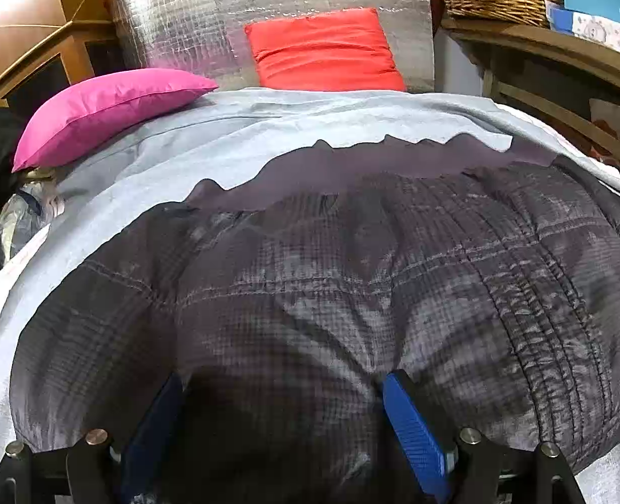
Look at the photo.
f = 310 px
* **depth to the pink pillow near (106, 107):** 407mm
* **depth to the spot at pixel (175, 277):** 174mm
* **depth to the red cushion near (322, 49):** 732mm
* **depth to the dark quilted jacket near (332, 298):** 133mm
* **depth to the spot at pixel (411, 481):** 78mm
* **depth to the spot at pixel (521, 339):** 95mm
